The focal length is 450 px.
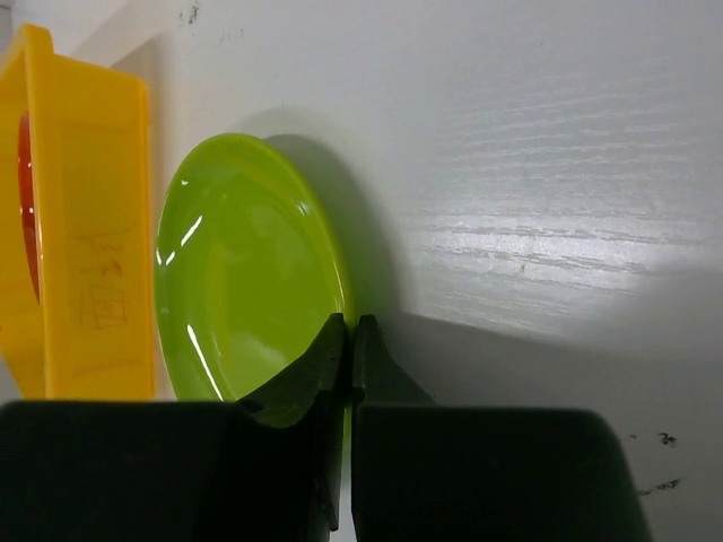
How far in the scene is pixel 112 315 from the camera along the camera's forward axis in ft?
0.901

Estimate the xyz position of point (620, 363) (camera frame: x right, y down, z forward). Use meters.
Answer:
(0.054, 0.021, 0.096)

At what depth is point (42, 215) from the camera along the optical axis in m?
0.240

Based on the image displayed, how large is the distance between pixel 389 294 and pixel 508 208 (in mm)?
48

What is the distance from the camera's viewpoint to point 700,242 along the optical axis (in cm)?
8.4

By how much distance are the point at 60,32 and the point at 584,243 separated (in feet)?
1.650

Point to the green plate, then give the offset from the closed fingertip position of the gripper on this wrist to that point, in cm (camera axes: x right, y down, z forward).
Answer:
(243, 272), offset (-5.0, -1.7, 4.5)

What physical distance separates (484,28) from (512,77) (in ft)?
0.053

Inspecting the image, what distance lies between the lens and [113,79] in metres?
0.259

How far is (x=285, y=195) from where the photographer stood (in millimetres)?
164

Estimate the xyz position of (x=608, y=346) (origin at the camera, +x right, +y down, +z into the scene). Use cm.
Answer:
(5.2, 1.7, 9.7)

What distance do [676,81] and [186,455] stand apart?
10.3 centimetres

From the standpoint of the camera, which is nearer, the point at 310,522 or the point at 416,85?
the point at 310,522

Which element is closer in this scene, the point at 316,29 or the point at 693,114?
the point at 693,114

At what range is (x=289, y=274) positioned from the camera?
170 mm

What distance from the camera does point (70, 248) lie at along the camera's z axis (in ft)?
0.828

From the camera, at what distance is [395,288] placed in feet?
0.459

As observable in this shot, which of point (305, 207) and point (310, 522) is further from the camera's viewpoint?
point (305, 207)
